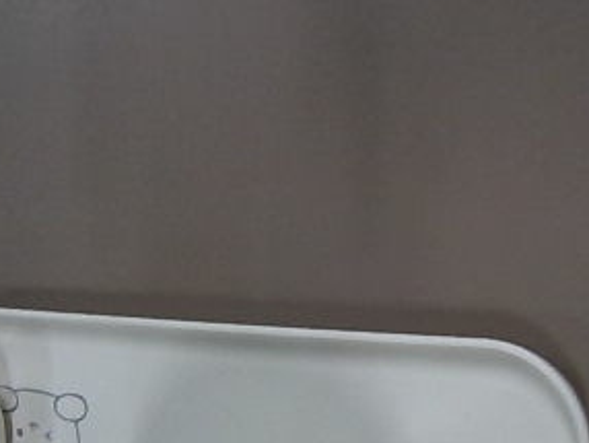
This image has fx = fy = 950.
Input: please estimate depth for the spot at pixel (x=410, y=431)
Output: 0.320 m
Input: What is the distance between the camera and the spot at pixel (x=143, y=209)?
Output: 0.389 m
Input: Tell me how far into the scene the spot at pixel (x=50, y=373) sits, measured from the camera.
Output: 0.415 m
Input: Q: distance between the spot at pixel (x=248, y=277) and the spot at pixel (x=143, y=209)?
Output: 0.057 m
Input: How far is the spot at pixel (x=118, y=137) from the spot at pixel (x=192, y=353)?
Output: 0.093 m
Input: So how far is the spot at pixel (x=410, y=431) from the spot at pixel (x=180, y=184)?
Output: 0.134 m
